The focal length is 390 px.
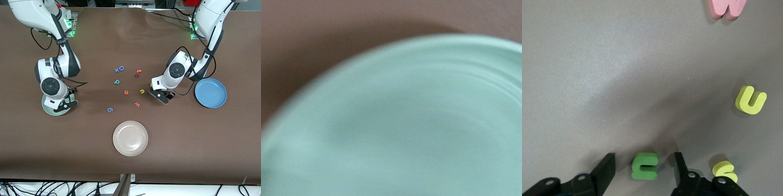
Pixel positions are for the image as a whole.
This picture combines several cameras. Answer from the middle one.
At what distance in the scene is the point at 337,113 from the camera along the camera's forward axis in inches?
7.06

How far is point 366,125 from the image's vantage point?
0.19 meters

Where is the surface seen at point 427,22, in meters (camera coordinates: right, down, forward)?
(0.016, -0.034, 0.190)

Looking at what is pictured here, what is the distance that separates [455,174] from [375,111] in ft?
0.20

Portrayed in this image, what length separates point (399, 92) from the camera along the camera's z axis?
18.7cm

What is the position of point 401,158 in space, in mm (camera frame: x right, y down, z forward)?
(5, 31, 203)

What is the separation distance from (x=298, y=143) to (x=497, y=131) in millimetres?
102

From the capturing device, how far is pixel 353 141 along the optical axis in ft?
0.62

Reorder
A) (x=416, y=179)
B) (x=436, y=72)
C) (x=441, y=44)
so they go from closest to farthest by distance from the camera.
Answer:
(x=441, y=44)
(x=436, y=72)
(x=416, y=179)

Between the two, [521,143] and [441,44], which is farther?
[521,143]

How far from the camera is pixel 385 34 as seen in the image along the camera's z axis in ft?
0.61

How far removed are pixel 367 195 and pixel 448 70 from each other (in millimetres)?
76

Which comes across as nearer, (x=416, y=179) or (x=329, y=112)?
(x=329, y=112)

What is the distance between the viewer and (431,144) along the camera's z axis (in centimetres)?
20.5

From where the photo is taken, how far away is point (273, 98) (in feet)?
0.60

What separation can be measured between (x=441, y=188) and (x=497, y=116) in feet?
0.16

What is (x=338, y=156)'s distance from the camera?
0.19m
